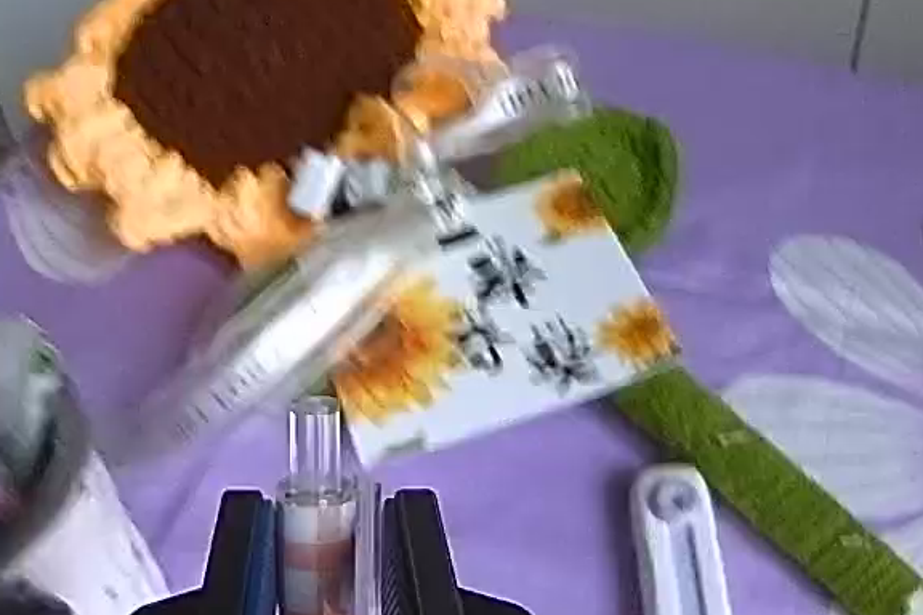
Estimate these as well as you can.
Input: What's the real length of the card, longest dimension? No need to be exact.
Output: 11cm
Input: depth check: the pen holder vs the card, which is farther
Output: The card
